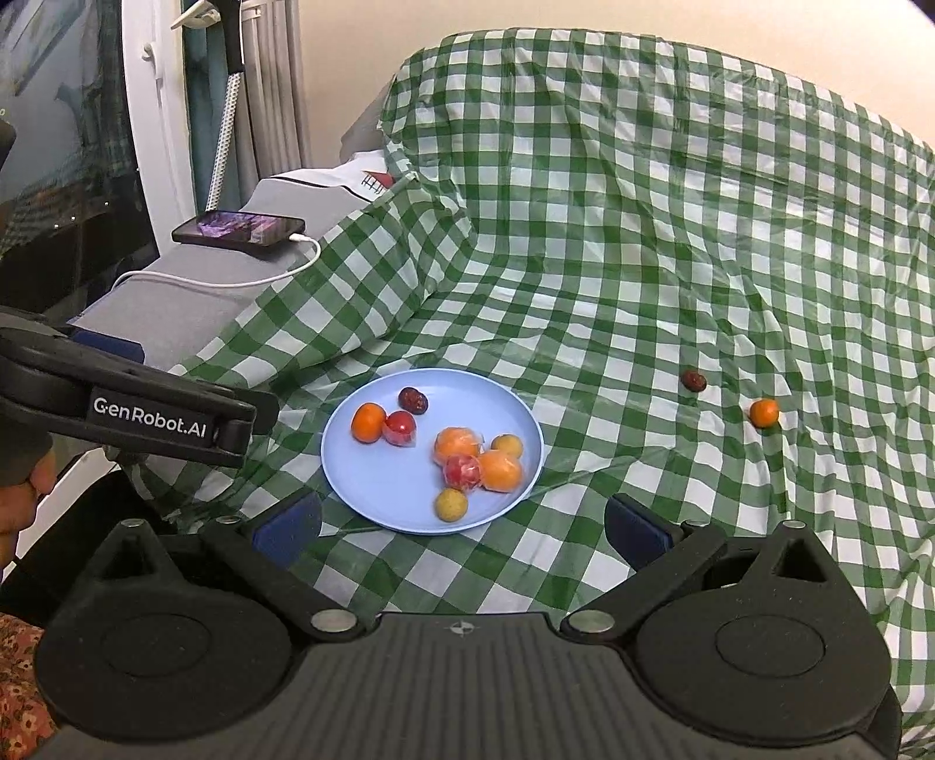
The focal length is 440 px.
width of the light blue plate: 198 mm
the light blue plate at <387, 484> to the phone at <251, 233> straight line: 301 mm
